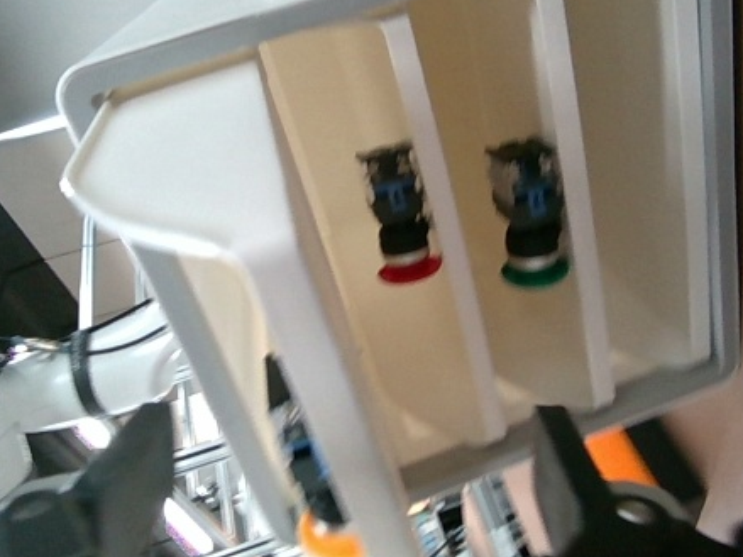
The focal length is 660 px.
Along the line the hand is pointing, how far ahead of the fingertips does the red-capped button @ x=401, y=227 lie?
The gripper's remaining advance to be level with the red-capped button @ x=401, y=227 is 8.5 inches.
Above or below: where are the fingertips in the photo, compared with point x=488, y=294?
In the photo, the fingertips are below point x=488, y=294.
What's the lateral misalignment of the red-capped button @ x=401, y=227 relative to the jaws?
The left-right offset of the red-capped button @ x=401, y=227 with respect to the end effector is 0.6 inches right.
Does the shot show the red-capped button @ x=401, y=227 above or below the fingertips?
In the shot, the red-capped button @ x=401, y=227 is above the fingertips.
